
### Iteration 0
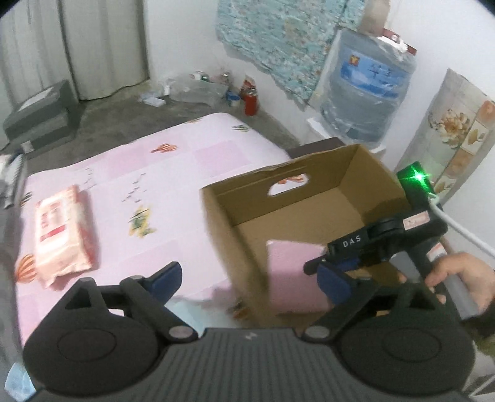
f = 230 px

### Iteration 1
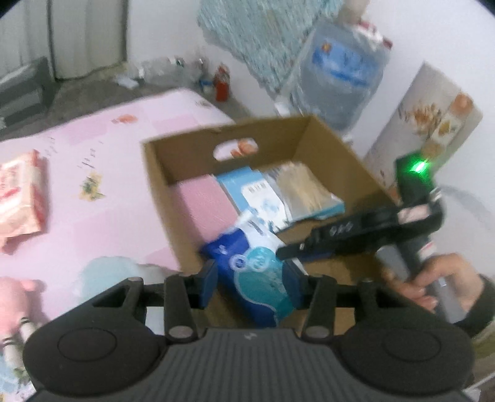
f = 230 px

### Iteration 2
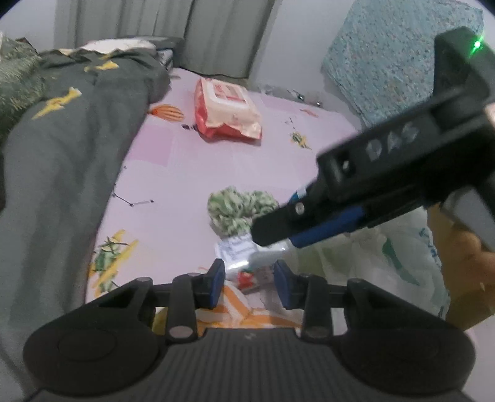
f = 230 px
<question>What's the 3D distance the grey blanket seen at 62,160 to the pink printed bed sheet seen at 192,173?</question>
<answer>16.9 centimeters</answer>
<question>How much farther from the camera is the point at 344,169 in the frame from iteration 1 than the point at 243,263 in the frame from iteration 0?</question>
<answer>12.5 centimeters</answer>
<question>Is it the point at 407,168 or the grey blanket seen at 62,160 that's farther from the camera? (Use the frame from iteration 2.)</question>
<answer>the grey blanket seen at 62,160</answer>
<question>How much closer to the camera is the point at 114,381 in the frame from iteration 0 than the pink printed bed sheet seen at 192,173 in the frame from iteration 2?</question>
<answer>26.2 centimeters</answer>
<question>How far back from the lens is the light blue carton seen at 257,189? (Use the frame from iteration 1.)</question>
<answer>36.3 centimeters</answer>
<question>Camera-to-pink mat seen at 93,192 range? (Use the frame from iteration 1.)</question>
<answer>32.4 centimeters</answer>
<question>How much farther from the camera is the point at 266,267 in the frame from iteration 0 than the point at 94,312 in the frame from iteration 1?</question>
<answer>28.8 centimeters</answer>
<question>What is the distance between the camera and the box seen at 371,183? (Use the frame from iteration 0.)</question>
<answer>36.5 centimeters</answer>
